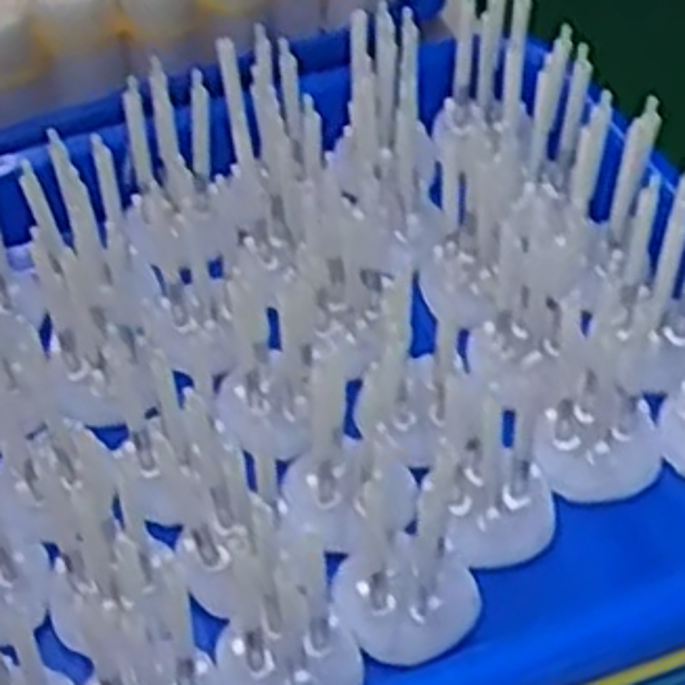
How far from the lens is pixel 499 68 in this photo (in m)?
0.45

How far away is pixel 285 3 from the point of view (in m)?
0.61

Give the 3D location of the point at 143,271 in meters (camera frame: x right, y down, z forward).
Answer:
(-0.066, -0.024, 0.426)

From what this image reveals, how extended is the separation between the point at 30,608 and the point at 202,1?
0.31 meters

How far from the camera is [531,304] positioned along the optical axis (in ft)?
1.27

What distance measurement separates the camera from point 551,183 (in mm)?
447

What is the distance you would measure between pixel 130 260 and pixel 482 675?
7.28 inches

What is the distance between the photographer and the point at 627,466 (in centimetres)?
36.9

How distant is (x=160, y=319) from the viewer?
0.40 metres

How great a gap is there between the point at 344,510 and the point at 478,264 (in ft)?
0.33

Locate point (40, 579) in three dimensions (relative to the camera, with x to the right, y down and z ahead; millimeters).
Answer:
(-81, 63, 334)

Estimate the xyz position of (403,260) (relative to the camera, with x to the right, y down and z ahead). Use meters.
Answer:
(0.020, -0.027, 0.437)

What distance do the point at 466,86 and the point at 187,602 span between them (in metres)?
0.22

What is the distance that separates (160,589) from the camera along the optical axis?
33.9 cm

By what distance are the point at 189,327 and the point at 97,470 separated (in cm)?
6.4

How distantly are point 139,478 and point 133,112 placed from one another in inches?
5.10

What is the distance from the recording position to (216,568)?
0.34m

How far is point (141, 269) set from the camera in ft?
1.39
